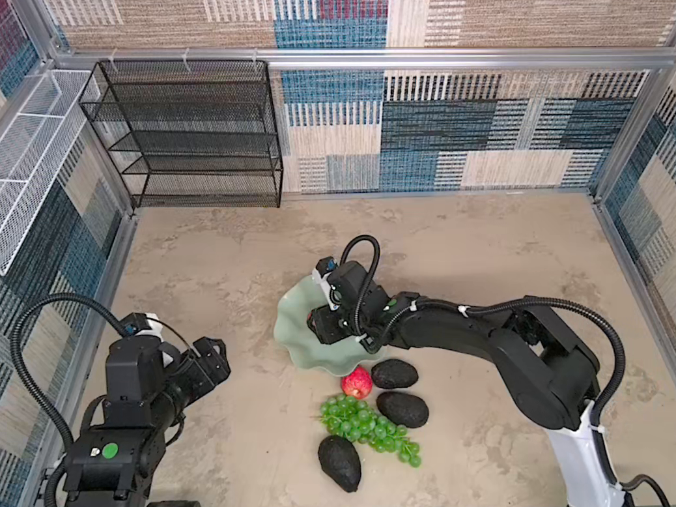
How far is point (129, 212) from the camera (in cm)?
124.8
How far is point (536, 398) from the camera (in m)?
0.547
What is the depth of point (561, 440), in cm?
59.3
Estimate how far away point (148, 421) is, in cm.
54.9
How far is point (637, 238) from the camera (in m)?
1.137
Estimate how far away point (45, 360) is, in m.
0.923
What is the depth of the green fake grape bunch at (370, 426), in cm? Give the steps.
Actual span: about 18.0 cm
Edges: (321, 404), (418, 447)
Span in the image = sqrt((418 - 321)^2 + (447 - 404)^2) = 106 px
Focal length: about 490 px
Depth = focal length * actual span / span in the image = 490 * 18.0 / 106 = 83.2 cm
